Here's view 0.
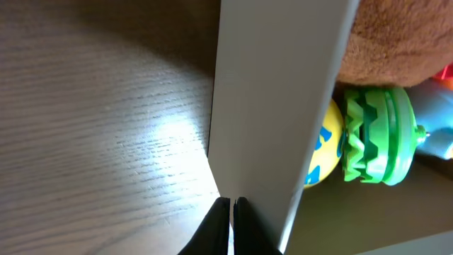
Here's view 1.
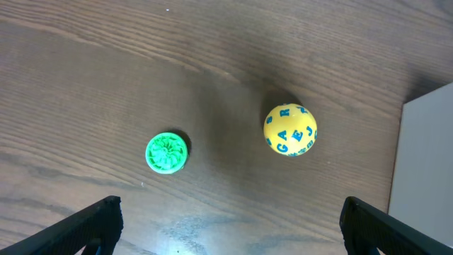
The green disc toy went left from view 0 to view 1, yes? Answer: yes
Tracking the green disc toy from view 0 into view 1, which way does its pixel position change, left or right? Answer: left
